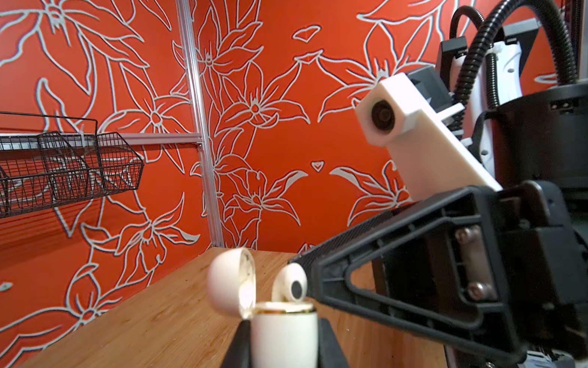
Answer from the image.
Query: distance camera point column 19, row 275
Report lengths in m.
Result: It's roughly 0.473 m from the lens.
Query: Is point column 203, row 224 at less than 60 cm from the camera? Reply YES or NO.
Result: NO
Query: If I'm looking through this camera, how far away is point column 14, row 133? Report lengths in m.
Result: Around 0.454 m.
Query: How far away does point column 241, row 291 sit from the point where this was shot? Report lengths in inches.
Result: Close to 3.0 in.
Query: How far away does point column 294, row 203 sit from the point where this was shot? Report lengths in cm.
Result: Roughly 86.3 cm.
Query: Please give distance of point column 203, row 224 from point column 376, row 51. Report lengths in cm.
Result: The distance is about 78.8 cm.
